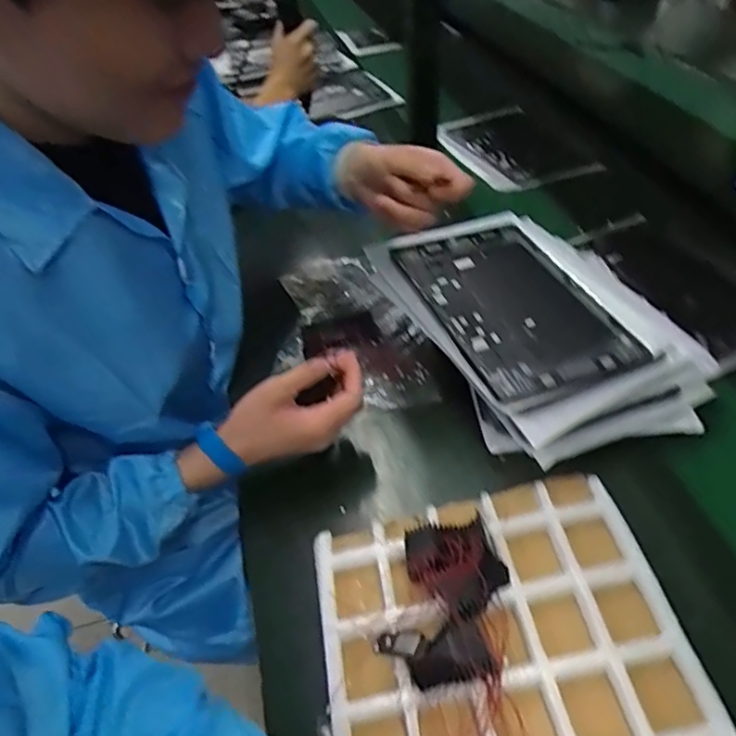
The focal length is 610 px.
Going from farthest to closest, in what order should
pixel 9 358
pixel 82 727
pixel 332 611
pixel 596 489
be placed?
1. pixel 596 489
2. pixel 332 611
3. pixel 9 358
4. pixel 82 727

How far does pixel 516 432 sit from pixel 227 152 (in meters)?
0.449

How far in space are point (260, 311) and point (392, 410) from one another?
1.386 feet

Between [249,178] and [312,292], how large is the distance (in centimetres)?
18.5

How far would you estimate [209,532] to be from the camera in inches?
26.07

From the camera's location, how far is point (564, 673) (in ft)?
1.369

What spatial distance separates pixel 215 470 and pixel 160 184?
0.251m

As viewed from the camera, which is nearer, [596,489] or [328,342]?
[596,489]

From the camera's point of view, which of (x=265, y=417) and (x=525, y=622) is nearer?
(x=525, y=622)

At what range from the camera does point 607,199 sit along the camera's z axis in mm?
871

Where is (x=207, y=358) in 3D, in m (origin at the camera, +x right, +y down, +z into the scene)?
(-0.165, -0.010, 0.621)

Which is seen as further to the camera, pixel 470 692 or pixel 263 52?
pixel 263 52

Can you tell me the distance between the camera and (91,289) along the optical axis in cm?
45.9

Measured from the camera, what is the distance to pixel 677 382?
0.570 meters

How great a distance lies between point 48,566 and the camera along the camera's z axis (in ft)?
1.707

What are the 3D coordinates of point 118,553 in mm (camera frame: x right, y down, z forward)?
(-215, 160, 521)

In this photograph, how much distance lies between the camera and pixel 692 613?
495mm

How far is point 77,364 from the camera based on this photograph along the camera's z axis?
447mm

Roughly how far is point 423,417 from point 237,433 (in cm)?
20.2

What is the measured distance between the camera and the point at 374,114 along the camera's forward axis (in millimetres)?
1246

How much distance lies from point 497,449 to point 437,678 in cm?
22.0

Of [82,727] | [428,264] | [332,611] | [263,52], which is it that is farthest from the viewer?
[263,52]

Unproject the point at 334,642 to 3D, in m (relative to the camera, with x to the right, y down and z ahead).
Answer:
(-0.024, 0.198, 0.438)
